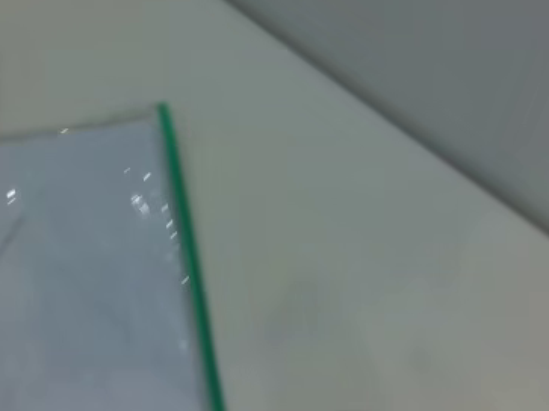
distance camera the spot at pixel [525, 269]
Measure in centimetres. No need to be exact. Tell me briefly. The depth of the spot at pixel [525, 269] is 77 cm.
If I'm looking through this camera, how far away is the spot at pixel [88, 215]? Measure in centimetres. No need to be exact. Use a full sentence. The camera is separated from the spot at pixel [88, 215] by 71 cm.
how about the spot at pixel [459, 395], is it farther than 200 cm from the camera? No
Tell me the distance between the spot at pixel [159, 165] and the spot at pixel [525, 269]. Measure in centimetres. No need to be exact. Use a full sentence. The direct distance between the spot at pixel [159, 165] and the spot at pixel [525, 269] works out to 31 cm.
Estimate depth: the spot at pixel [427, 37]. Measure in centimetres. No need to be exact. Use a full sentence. The camera sees the spot at pixel [427, 37] at a depth of 70 cm.
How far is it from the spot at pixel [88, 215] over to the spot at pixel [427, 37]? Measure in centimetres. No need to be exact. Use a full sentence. In the real scene, the spot at pixel [88, 215] and the spot at pixel [427, 37] are separated by 29 cm, point to point.
